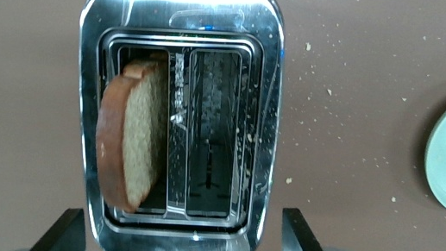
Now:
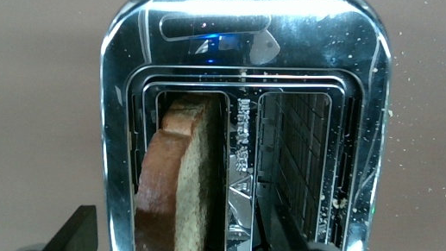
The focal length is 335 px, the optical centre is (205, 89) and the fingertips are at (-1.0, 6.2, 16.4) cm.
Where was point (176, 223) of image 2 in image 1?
[124, 134]
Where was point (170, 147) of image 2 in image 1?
[124, 82]
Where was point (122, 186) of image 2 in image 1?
[92, 117]
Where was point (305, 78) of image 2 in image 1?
[225, 41]
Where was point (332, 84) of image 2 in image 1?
[242, 46]
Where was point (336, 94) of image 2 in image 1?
[244, 52]
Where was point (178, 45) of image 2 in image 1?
[134, 13]
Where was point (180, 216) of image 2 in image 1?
[129, 131]
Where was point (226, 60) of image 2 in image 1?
[167, 25]
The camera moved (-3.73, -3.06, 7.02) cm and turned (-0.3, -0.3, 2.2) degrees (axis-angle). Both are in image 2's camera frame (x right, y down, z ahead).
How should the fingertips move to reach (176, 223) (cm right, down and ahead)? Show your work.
Same point in image 1: (124, 134)
Lens distortion: small
Without the rotation = (124, 134) rotated by (0.3, 0.3, -2.2) degrees = (128, 135)
Parallax in y = 135 − 223 = -88 px
Pixels from centre = 135 − 89 = 46 px
Depth = (focal length × move down − pixels from centre × move ahead) ÷ parallax = (335 × (-3.06) − 46 × 7.02) ÷ (-88) = (-1025.1 − 322.92) ÷ (-88) = -1348.02 ÷ (-88) = 15.3 cm
Right of the camera = (x − centre x) × depth ÷ focal length = (176 − 205) × 15.3 ÷ 335 = -1.3 cm
Down from the camera = (y − centre y) × depth ÷ focal length = (223 − 89) × 15.3 ÷ 335 = 6.1 cm
Offset = (right, down, depth) − fingertips = (-1.3, 6.1, 15.3) − (-1.0, 6.2, 16.4) = (-0.3, -0.1, -1.1) cm
Is that point where the fingertips would close? yes
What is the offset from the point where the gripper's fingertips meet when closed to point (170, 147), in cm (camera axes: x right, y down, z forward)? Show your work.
Same point in image 1: (124, 82)
Lens distortion: small
Without the rotation = (124, 82) rotated by (0.3, 0.3, -2.2) degrees = (126, 83)
Parallax in y = 83 − 147 = -64 px
Pixels from centre = 83 − 89 = -6 px
Depth = (focal length × move down − pixels from centre × move ahead) ÷ parallax = (335 × (-3.06) − (-6) × 7.02) ÷ (-64) = (-1025.1 − (-42.12)) ÷ (-64) = -982.98 ÷ (-64) = 15.4 cm
Right of the camera = (x − centre x) × depth ÷ focal length = (170 − 205) × 15.4 ÷ 335 = -1.6 cm
Down from the camera = (y − centre y) × depth ÷ focal length = (147 − 89) × 15.4 ÷ 335 = 2.7 cm
Offset = (right, down, depth) − fingertips = (-1.6, 2.7, 15.4) − (-1.0, 6.2, 16.4) = (-0.6, -3.5, -1.0) cm
Is that point where the fingertips would close? no
